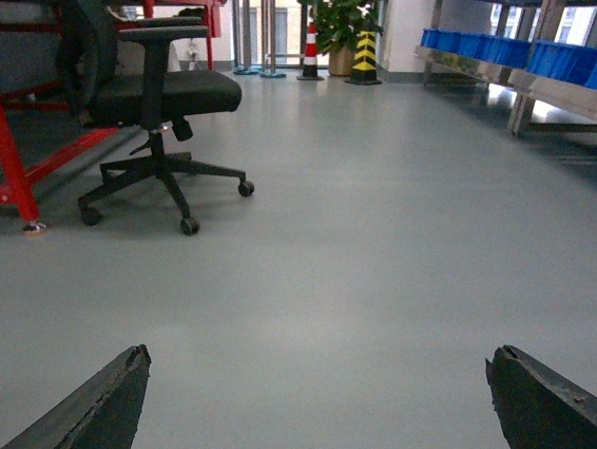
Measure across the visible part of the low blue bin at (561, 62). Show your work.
Actual size ≈ 15.1 cm
Edges: (558, 79), (566, 44)
Size in the image = √((566 - 558)² + (79 - 44)²) = 36 px
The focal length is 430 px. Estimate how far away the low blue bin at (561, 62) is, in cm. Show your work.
Depth = focal length × actual size / size in the image = 430 × 15.1 / 36 = 180.4 cm
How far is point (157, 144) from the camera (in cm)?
155.0
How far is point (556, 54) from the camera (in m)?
1.93
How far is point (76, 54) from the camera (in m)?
1.29
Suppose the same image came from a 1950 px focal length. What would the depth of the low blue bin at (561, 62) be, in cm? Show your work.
Depth = focal length × actual size / size in the image = 1950 × 15.1 / 36 = 817.9 cm
